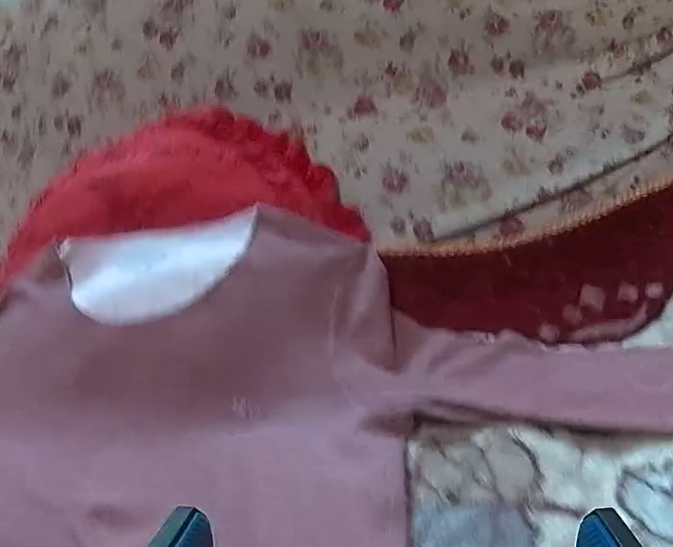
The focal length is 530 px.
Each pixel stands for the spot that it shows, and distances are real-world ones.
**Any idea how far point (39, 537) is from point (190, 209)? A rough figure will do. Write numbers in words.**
twenty-nine centimetres

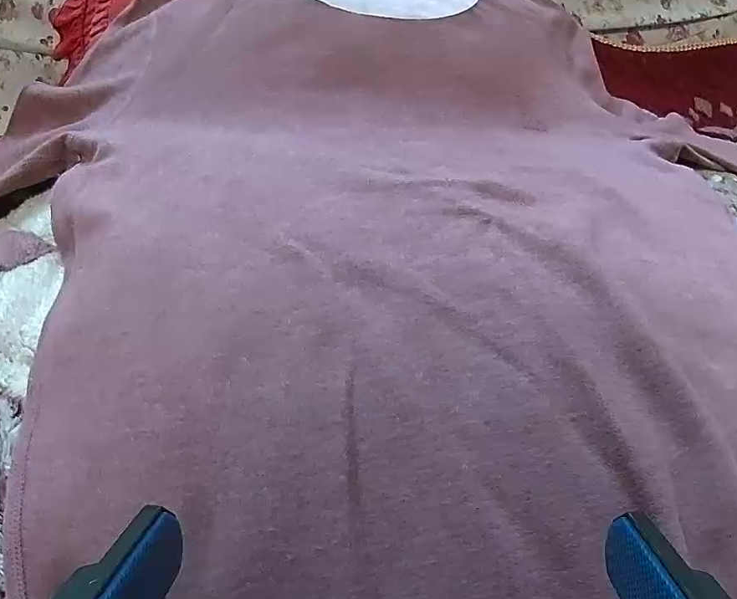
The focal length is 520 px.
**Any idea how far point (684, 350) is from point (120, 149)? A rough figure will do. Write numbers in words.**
twenty-seven centimetres

